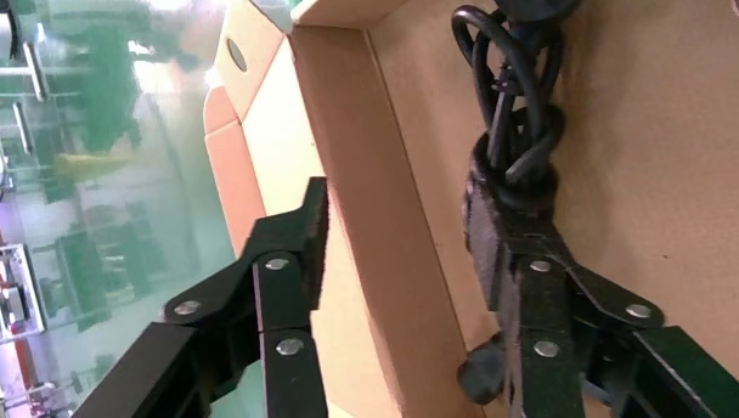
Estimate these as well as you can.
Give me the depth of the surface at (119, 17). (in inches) Close to 101.2 in.
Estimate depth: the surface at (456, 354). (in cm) I'd estimate 28.9 cm.
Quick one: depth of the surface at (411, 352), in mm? 278 mm.
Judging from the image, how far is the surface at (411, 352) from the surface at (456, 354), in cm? I'd say 2.7 cm.
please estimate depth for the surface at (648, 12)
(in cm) The camera is 18.8 cm from the surface at (648, 12).
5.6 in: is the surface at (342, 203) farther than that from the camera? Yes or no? yes
